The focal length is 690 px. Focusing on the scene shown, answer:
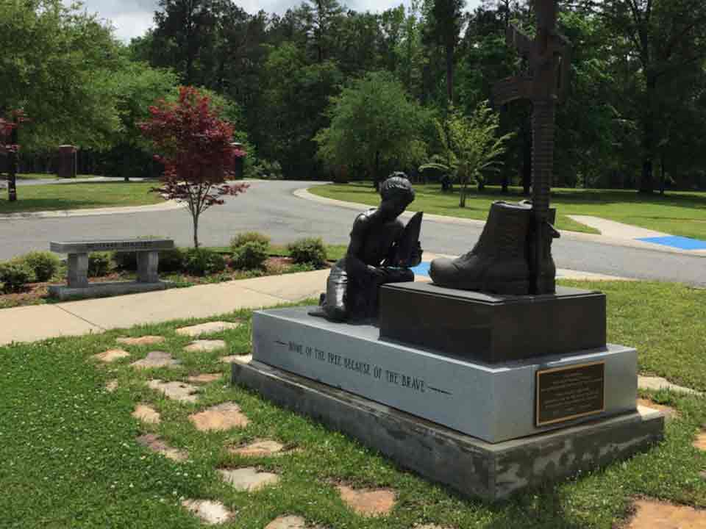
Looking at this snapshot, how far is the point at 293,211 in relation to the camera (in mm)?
25516

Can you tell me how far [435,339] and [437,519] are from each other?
3.89 feet

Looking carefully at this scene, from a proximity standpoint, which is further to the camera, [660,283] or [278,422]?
[660,283]

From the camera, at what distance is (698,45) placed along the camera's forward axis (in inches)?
1929

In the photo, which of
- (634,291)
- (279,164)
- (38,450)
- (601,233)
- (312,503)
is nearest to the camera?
(312,503)

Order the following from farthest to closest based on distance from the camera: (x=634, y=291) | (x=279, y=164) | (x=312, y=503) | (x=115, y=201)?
(x=279, y=164)
(x=115, y=201)
(x=634, y=291)
(x=312, y=503)

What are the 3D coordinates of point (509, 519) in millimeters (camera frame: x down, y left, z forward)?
(1305, -798, 3521)

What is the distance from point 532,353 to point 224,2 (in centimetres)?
7149

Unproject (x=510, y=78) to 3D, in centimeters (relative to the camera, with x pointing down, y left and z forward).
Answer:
(-115, -97, 424)

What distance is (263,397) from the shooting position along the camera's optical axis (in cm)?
565

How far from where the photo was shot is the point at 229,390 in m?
5.79

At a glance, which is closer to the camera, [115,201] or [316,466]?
[316,466]

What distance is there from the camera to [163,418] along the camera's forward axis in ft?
16.6

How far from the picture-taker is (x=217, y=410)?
17.5 feet

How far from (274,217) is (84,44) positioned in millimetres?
11796

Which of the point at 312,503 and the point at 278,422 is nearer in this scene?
the point at 312,503

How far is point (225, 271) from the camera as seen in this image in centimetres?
1238

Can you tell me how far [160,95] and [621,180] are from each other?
4501 centimetres

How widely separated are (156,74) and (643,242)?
118 ft

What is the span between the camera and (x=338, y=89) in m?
61.5

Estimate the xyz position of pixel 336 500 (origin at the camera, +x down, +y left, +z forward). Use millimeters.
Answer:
(1286, 90, 3752)

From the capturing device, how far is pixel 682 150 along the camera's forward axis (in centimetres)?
4869

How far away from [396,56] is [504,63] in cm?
3099
